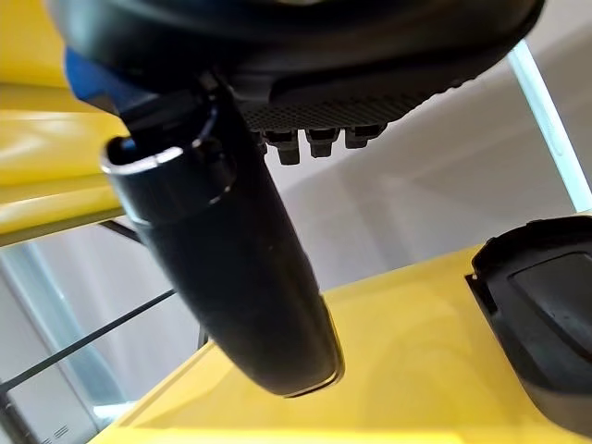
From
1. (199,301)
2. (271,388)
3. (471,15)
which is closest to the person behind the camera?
(471,15)

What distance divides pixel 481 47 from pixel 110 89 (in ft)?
0.219

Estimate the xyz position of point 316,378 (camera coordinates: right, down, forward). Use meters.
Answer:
(0.007, 0.048, 0.090)

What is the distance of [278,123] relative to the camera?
3.07 inches

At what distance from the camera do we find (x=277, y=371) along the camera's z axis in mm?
84

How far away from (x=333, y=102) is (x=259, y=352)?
2.72 inches

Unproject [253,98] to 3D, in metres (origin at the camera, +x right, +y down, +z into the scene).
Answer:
(-0.009, -0.028, 0.060)

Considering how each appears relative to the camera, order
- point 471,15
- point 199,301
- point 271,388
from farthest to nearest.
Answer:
point 271,388
point 199,301
point 471,15

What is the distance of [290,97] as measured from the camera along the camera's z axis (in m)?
0.061

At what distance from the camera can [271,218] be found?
0.228 ft

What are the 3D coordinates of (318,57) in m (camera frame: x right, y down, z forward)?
(0.004, -0.032, 0.053)

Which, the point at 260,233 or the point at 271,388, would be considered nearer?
the point at 260,233

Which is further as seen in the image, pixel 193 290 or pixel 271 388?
pixel 271 388

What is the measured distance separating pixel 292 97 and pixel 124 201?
1.61 inches

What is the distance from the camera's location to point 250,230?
6.5 cm

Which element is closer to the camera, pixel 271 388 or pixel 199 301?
pixel 199 301

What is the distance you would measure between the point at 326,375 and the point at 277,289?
0.134 feet

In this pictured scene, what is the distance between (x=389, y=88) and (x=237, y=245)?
0.157ft

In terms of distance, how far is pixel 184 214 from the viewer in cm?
5.4

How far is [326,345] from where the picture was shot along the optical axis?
89 mm

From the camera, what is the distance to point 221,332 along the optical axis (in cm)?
7.5

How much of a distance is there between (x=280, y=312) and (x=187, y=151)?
0.149 feet

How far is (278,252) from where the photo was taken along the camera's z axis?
71mm
